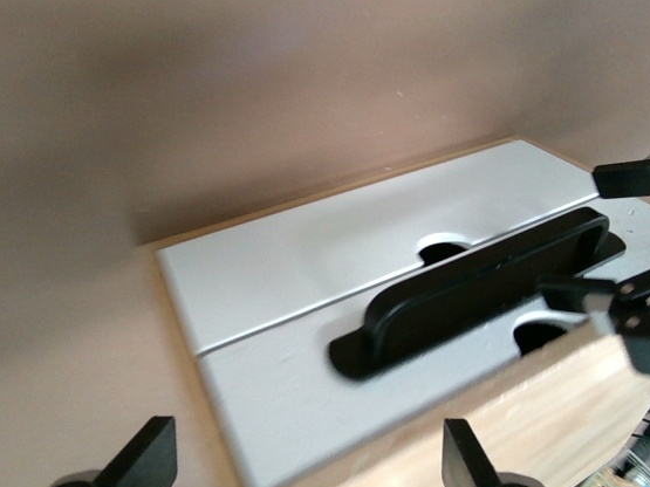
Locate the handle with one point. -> <477, 287>
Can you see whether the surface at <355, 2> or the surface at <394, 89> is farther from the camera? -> the surface at <394, 89>
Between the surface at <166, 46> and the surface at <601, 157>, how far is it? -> approx. 49.1 cm
